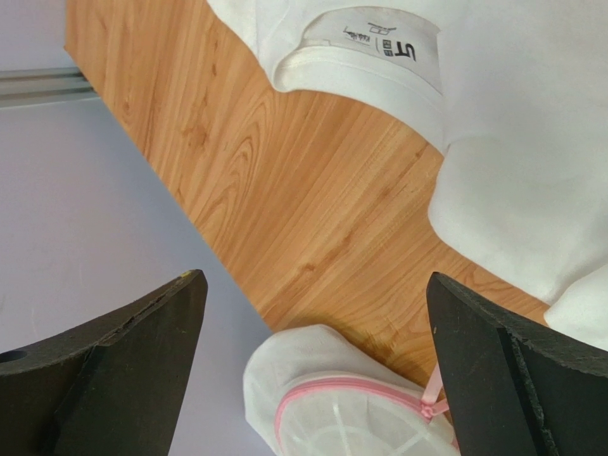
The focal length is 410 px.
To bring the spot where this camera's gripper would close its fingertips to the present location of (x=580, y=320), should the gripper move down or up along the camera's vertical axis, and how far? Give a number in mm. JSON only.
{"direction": "down", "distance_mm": 28}

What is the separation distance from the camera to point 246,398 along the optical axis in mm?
409

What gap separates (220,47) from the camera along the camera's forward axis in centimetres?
34.5

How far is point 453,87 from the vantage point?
225 mm

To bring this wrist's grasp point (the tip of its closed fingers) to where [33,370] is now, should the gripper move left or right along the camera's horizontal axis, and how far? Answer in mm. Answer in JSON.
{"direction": "left", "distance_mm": 46}

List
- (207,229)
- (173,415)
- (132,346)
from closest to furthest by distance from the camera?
1. (132,346)
2. (173,415)
3. (207,229)

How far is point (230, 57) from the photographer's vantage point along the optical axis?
34.1cm

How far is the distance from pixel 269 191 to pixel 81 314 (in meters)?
0.24

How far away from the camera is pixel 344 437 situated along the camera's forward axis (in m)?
0.33

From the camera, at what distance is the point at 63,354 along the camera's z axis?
75 millimetres

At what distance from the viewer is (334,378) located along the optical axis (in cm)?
32.4

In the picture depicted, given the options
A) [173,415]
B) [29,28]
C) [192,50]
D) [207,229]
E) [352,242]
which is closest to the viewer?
[173,415]

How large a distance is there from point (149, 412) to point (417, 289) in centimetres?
22.2

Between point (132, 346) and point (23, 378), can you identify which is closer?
point (23, 378)

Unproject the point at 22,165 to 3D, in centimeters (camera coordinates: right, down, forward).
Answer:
(-33.3, -7.4, 49.4)

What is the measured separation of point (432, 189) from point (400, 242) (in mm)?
47

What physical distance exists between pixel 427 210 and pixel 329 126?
0.304 ft

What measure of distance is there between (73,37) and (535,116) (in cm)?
54.6

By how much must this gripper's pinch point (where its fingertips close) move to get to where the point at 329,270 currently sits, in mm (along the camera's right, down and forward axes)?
(17, 15, 195)

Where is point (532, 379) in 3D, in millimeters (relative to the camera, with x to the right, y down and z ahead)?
(43, 28, 74)

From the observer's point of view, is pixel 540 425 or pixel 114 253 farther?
pixel 114 253

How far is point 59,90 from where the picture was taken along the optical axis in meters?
0.56

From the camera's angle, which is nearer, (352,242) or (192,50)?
(352,242)

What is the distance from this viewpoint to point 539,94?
0.20 metres

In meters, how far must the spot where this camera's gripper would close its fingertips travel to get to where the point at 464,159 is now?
0.13

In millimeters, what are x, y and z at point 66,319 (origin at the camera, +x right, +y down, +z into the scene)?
(-238, 92, 416)

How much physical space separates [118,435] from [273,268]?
31.2cm
